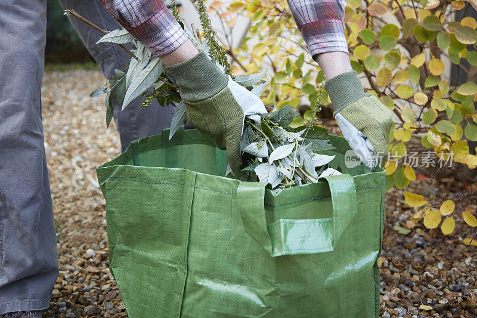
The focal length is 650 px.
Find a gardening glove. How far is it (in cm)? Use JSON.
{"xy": [216, 103], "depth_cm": 113.2}
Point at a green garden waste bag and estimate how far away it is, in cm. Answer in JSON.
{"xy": [240, 234], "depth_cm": 105.3}
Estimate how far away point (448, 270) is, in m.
1.559
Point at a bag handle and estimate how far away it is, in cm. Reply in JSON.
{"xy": [298, 229], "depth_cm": 100.6}
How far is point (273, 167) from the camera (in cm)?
116.0
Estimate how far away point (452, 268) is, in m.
1.555
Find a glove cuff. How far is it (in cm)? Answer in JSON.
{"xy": [198, 78], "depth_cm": 112.7}
